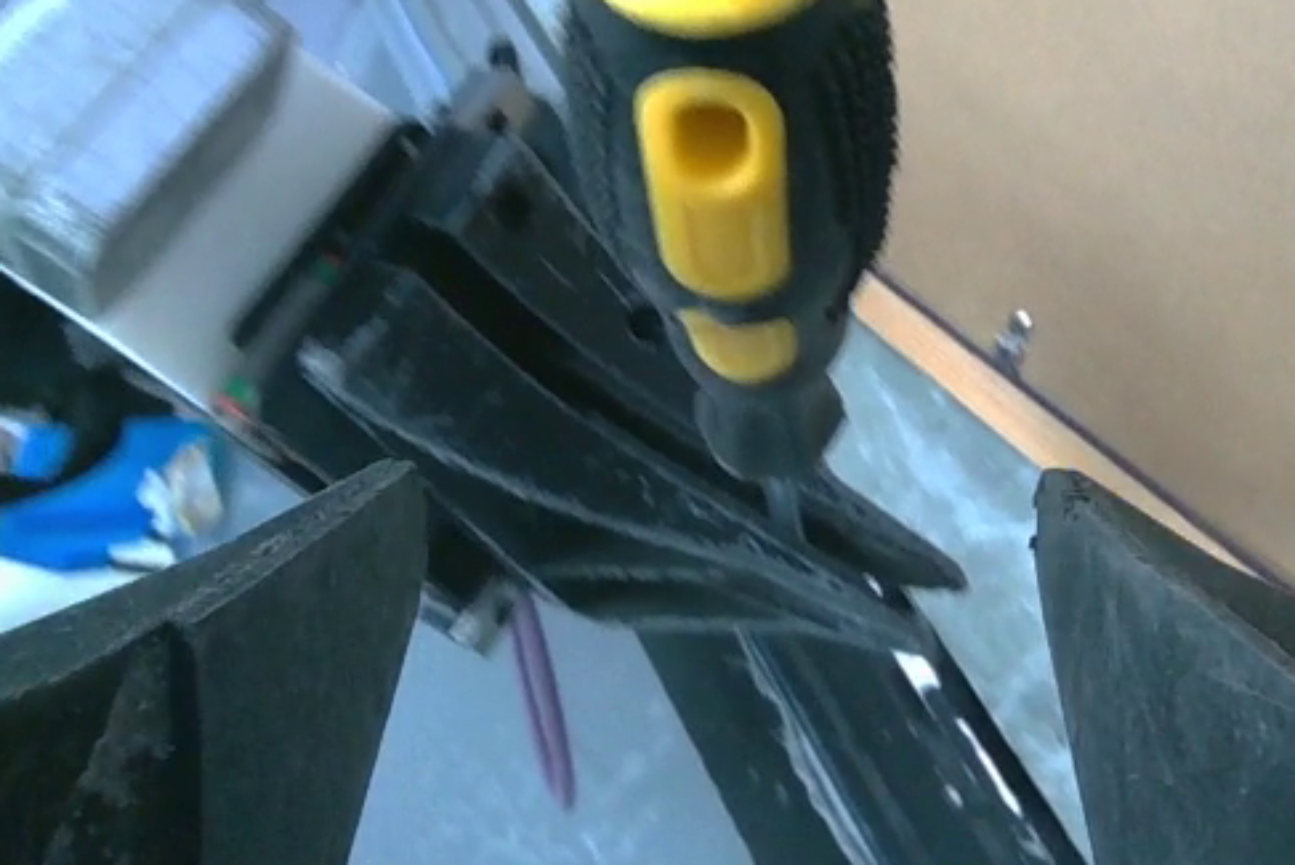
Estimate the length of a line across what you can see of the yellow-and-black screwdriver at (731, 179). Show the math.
True size ≈ 2.7 cm
Edges: (581, 179), (889, 179)
Size in the image = 889 − 581 = 308 px
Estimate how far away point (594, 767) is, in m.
0.50
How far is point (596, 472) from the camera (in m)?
0.20
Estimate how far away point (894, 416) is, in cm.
39.3
